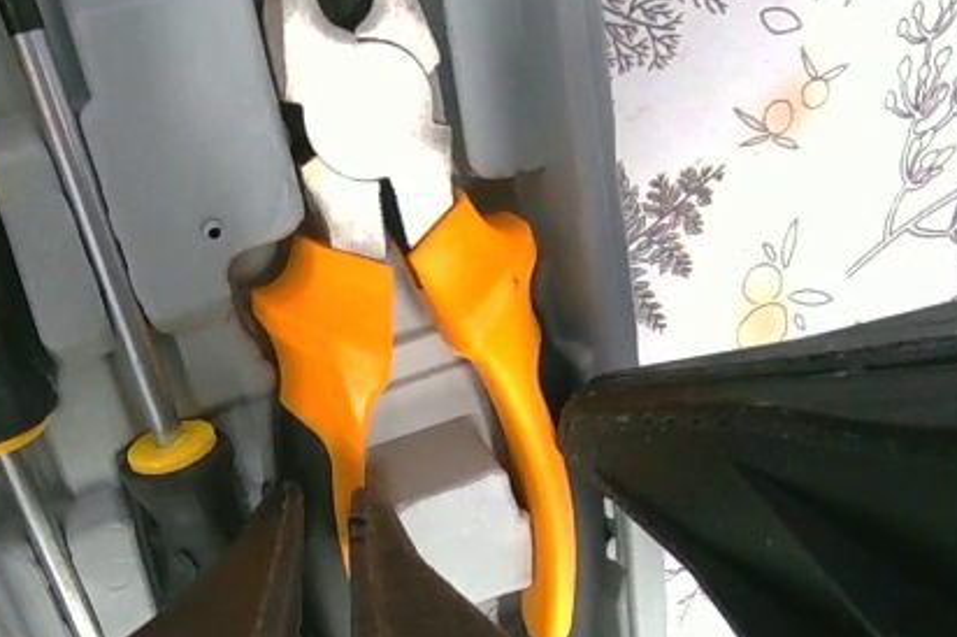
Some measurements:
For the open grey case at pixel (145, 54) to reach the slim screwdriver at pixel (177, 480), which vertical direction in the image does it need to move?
down

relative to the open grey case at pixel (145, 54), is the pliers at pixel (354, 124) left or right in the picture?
right

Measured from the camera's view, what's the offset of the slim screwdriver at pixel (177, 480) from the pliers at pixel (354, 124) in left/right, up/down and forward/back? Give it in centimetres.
left: 2.7 centimetres, down: 5.2 centimetres, forward: 0.9 centimetres

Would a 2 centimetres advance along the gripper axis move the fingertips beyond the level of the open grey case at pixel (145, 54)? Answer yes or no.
no

